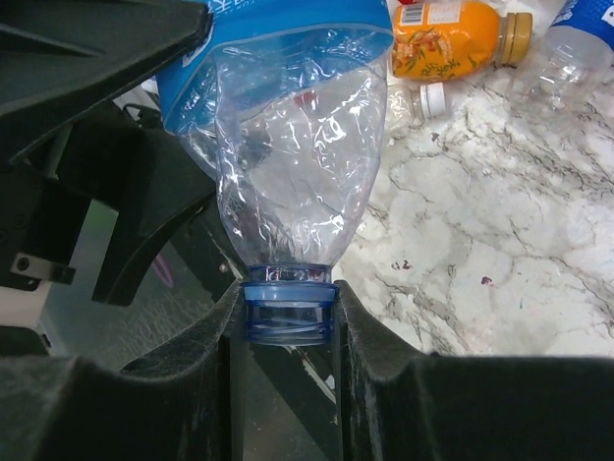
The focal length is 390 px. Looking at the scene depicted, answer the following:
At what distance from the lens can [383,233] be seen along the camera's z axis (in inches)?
16.48

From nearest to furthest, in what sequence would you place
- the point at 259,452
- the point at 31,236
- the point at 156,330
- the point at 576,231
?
the point at 31,236 → the point at 576,231 → the point at 259,452 → the point at 156,330

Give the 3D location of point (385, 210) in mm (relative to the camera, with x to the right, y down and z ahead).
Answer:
(85, -21, 417)

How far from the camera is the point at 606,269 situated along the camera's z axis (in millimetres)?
322

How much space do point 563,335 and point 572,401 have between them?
14.93 inches

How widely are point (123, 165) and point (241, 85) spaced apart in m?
0.12

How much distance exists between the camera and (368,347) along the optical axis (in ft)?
0.26

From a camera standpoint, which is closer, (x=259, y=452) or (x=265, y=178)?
(x=265, y=178)

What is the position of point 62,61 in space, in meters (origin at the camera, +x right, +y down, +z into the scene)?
(-0.077, -0.053, 0.121)

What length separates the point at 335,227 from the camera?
0.12 metres

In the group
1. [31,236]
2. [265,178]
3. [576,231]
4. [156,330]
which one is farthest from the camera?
[156,330]

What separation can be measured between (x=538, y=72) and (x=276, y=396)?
1.498ft

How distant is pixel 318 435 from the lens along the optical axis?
0.46 metres

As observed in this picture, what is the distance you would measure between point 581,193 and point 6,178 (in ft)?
1.31

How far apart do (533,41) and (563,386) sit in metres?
0.41

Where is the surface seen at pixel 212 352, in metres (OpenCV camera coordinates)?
(-0.020, 0.025, 0.079)

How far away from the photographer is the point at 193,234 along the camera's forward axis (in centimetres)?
55.2

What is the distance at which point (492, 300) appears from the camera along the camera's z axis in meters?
0.37

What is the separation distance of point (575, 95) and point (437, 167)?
0.13 meters

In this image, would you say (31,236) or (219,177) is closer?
(219,177)

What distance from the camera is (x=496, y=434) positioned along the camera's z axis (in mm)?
29

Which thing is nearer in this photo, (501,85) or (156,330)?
(501,85)

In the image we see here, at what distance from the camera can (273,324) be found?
0.12 meters
